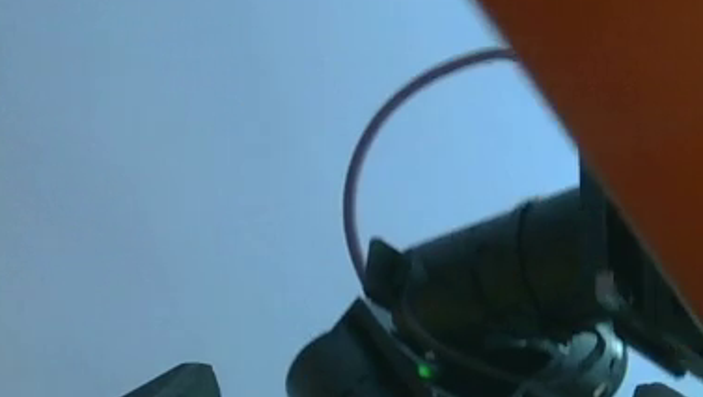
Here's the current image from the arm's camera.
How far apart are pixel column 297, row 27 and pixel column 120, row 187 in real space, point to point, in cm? 19.8 cm
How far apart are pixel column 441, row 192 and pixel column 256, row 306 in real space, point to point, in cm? 20.3 cm
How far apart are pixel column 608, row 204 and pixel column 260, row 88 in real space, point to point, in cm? 45.7 cm
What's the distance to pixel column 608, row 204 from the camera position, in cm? 28.7 cm
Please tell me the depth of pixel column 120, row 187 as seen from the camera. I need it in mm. 686 mm
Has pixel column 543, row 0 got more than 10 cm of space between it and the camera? no
